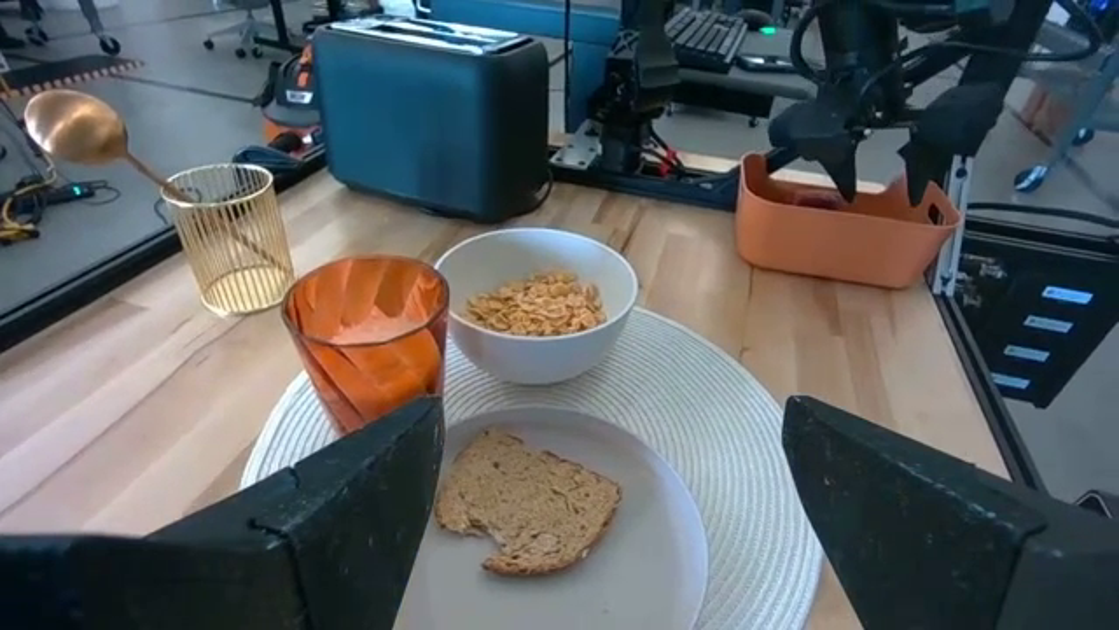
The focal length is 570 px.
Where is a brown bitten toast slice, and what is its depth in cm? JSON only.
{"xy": [521, 496], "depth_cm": 33.0}
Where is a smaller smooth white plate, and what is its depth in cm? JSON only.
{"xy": [635, 587], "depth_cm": 29.9}
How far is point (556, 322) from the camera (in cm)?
43.2
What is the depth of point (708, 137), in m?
1.033
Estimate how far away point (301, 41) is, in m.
4.562
